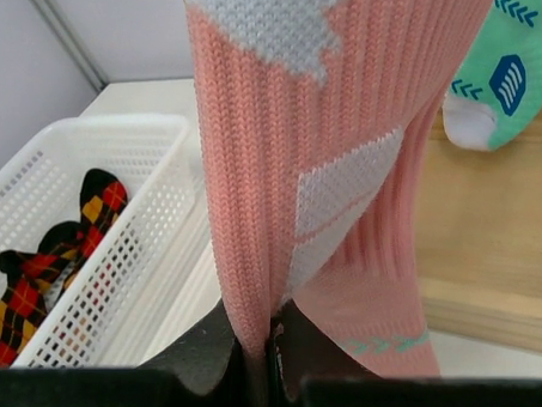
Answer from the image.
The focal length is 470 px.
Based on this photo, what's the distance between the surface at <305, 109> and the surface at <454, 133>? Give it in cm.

41.9 cm.

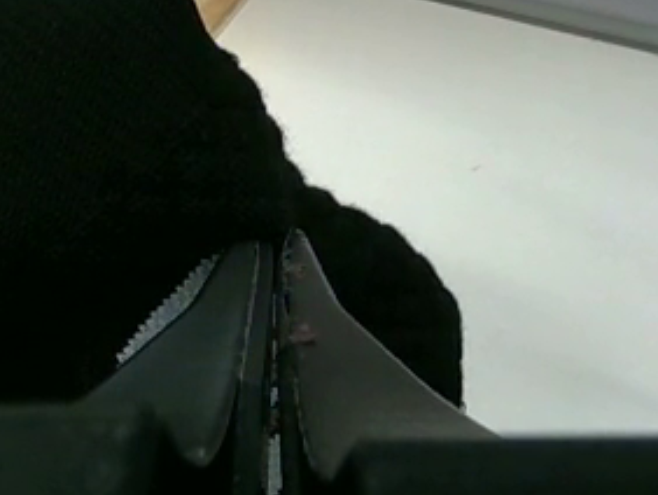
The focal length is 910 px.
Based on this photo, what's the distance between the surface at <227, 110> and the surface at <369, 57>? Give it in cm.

31.4 cm.

